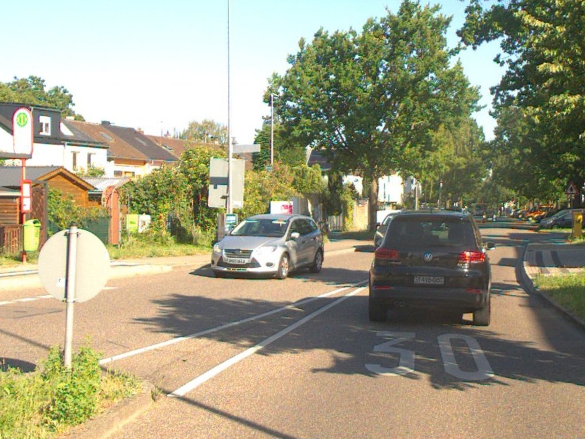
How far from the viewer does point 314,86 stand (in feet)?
183

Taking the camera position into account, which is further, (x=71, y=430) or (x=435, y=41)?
(x=435, y=41)

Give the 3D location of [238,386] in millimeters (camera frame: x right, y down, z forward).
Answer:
(-477, 1400, 8779)

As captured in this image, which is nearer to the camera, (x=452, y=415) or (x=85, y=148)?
(x=452, y=415)

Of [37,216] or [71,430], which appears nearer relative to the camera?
[71,430]

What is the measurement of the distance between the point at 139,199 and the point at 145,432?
1155 inches

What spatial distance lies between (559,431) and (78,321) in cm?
799

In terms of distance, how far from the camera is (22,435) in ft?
19.8

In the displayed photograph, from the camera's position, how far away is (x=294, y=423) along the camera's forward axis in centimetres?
742

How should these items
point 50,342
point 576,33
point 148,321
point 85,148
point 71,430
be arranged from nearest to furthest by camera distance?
point 71,430, point 50,342, point 148,321, point 576,33, point 85,148

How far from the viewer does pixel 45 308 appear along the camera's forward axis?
49.8 ft

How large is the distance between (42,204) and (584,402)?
18112 millimetres

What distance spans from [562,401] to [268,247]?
15.3 meters

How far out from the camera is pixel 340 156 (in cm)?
5970

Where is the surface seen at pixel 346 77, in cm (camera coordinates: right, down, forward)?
(298, -741, 5455)

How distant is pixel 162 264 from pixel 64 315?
10.6m

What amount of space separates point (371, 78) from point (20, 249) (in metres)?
35.1

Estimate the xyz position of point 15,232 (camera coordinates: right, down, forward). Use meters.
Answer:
(-7.24, 0.33, 26.27)

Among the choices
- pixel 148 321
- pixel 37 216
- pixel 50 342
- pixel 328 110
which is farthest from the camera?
pixel 328 110

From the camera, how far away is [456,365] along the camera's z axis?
33.9ft

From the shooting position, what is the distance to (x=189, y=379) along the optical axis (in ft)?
30.0

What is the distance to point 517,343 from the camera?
12.6 metres

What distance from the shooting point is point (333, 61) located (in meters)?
58.7
